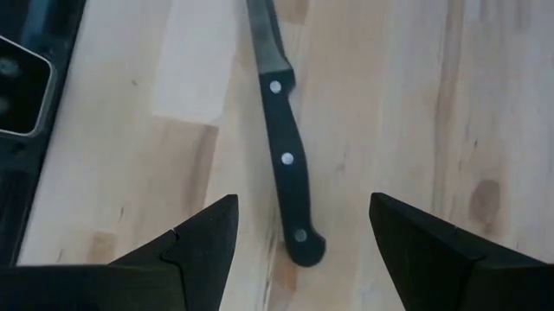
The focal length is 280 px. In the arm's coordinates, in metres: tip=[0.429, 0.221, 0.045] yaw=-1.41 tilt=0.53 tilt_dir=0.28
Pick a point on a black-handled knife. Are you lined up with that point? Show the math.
Black-handled knife: pixel (305, 241)
Going straight down, the gripper lands at: (307, 203)
Offset right in the image ~ -0.002 m
Offset up in the image ~ -0.019 m
Image right, in the arm's axes = (cos(yaw), sin(yaw)) = (cos(-1.41), sin(-1.41)) = (0.160, -0.987)
Image up, in the arm's axes = (-sin(yaw), cos(yaw)) = (0.987, 0.160)
Move = offset right * image right + offset up * image up = -0.002 * (0.160, -0.987) + (-0.019) * (0.987, 0.160) = (-0.019, -0.001) m
New position = tip + move = (0.429, 0.221) + (-0.019, -0.001) = (0.410, 0.220) m
Distance to move = sqrt((-0.019)**2 + (-0.001)**2) = 0.019 m
Lined up (within 0.02 m)? 0.019 < 0.02, so yes
